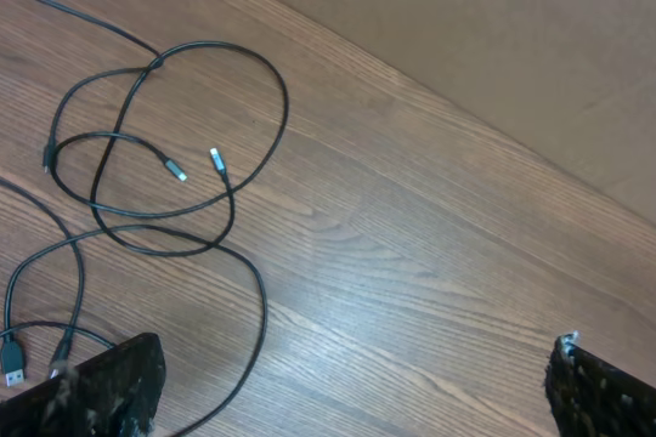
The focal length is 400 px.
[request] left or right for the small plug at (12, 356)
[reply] Left.
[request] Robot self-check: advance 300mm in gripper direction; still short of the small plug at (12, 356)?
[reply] No.
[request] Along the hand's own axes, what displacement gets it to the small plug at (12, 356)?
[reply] 336mm to the left; 212mm down; 209mm forward.
